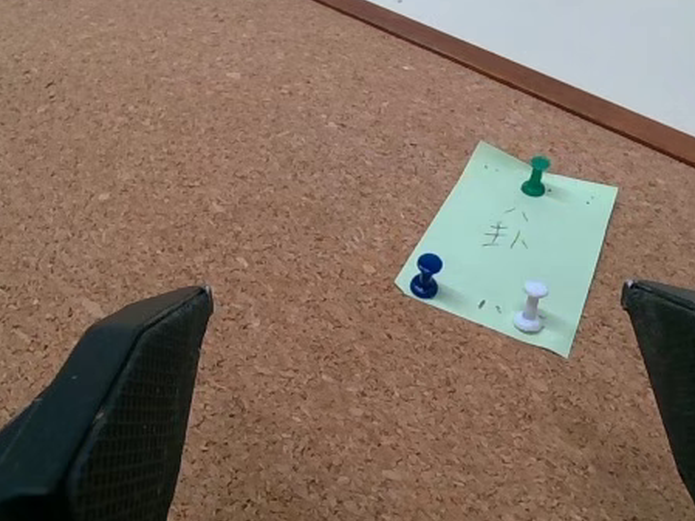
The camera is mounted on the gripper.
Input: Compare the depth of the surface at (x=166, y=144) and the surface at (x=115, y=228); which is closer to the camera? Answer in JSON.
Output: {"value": "surface at (x=115, y=228)"}
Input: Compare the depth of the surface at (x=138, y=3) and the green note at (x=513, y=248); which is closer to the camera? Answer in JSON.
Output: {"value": "green note at (x=513, y=248)"}
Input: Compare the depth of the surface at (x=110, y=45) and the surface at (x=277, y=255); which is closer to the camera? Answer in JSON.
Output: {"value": "surface at (x=277, y=255)"}
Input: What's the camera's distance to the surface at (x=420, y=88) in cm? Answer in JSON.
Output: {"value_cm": 25.4}
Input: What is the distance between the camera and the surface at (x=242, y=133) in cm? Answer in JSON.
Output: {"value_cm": 22.1}
